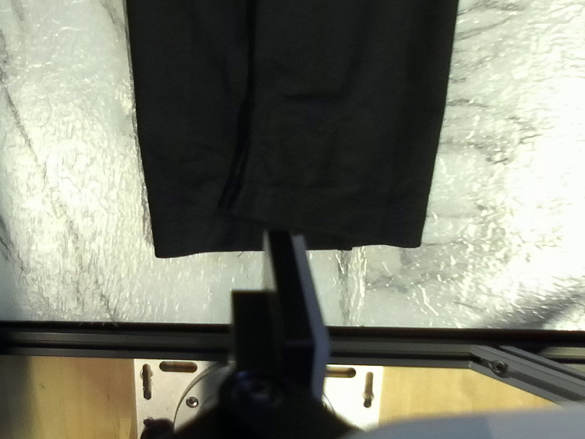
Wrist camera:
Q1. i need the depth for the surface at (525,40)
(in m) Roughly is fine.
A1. 0.47 meters.

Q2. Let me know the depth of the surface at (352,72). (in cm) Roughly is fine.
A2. 46 centimeters.

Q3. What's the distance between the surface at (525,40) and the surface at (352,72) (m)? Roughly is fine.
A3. 0.11 meters.

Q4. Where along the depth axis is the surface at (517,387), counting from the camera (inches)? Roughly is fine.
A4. 19 inches.

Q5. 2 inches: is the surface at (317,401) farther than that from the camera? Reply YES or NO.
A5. YES.

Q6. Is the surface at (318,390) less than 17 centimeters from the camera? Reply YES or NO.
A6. YES.

